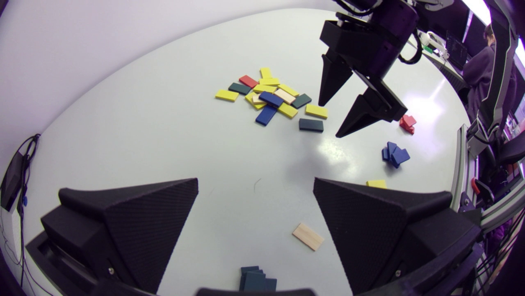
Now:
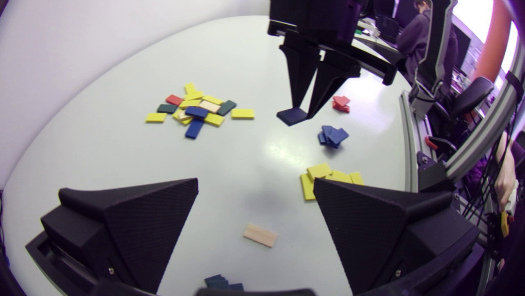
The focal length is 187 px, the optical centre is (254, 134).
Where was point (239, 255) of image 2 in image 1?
[283, 251]
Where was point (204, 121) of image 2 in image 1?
[277, 110]
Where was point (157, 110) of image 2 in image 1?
[229, 88]
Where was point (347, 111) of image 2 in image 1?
[411, 132]
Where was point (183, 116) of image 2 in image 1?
[257, 100]
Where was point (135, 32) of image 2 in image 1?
[210, 6]
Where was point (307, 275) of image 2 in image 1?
[336, 285]
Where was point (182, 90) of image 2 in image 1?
[258, 73]
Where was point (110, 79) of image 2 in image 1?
[179, 47]
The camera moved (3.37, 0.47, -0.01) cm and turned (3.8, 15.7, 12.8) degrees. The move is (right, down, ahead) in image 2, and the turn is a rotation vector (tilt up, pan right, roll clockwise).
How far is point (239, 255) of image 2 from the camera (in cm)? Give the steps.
In image 1: (283, 251)
Lens distortion: too large to triangulate
Depth ≈ 19.5 cm
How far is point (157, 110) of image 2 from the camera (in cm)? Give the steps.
In image 1: (229, 88)
Lens distortion: too large to triangulate
Depth ≈ 34.2 cm
